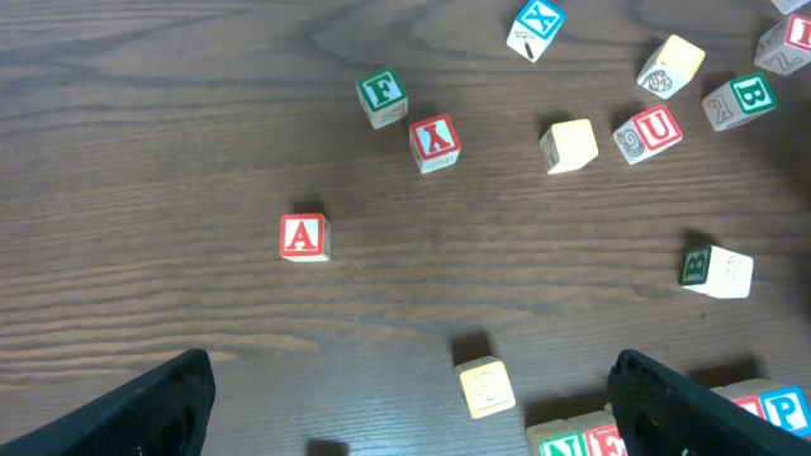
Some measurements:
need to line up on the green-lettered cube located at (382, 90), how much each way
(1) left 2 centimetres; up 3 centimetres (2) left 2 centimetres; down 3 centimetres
1
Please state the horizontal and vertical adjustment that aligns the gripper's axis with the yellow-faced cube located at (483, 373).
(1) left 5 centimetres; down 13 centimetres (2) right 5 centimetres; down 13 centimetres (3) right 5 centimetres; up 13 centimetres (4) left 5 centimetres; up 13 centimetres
2
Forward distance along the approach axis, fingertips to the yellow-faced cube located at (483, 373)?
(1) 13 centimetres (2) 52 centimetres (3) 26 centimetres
1
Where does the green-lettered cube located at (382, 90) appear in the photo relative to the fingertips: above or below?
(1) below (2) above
2
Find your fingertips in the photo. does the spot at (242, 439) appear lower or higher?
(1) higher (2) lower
2
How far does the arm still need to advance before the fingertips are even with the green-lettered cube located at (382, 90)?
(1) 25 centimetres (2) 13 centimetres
1
